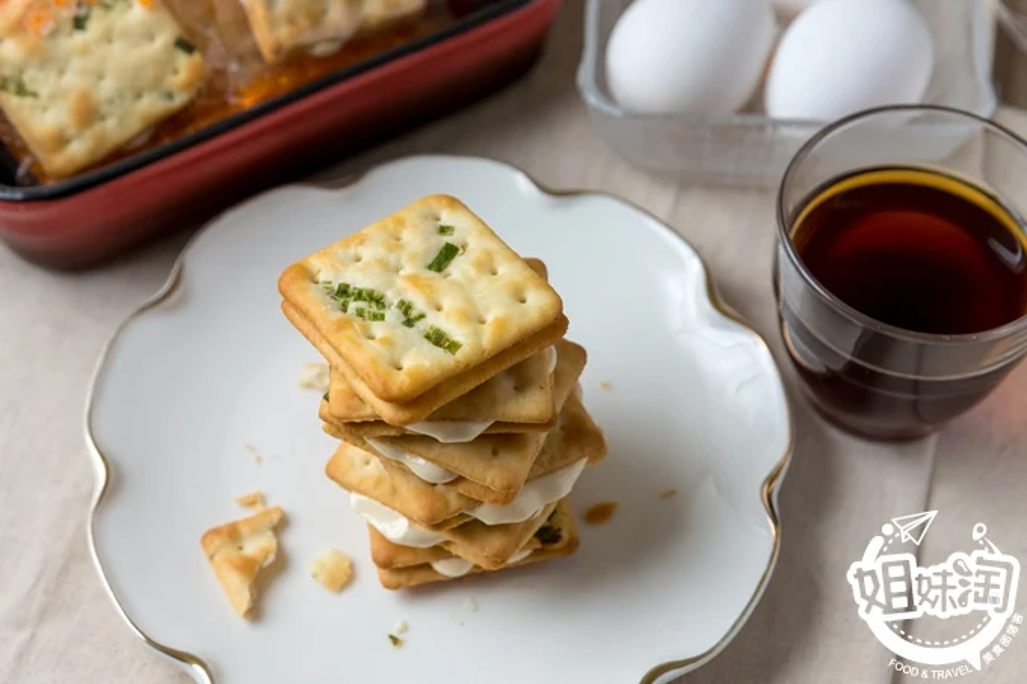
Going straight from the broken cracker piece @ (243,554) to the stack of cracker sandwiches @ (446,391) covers 9.6 cm.
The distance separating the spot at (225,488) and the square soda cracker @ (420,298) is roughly 9.9 cm.
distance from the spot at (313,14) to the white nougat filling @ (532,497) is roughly 19.4 cm
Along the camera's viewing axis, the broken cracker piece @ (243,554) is 44.9 cm out.
